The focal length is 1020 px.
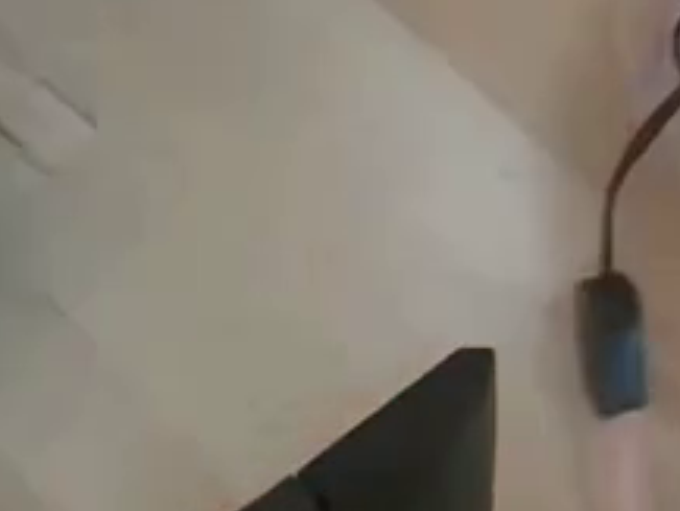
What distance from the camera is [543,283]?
0.526 ft

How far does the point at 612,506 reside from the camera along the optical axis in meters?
0.153

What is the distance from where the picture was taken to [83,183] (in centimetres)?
17.1

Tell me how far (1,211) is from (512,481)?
0.293 ft

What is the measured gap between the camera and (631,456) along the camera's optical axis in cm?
15.4

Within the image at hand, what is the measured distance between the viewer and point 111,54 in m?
0.174

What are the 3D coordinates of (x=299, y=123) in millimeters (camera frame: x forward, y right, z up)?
(169, -6, 21)

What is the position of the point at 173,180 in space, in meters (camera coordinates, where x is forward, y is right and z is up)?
(0.170, -0.025, 0.012)

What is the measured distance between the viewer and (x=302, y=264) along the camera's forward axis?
0.541 feet

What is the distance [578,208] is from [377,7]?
4.8cm

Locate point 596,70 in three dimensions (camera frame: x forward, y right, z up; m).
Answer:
(0.166, 0.043, 0.031)

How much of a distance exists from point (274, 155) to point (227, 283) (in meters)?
0.022

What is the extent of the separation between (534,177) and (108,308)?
6.9 centimetres

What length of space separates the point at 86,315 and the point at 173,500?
3.1 centimetres

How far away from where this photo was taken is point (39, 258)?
0.169 m

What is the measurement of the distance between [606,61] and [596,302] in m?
0.044

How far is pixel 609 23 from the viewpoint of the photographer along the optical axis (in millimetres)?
167

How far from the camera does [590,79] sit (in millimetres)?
166
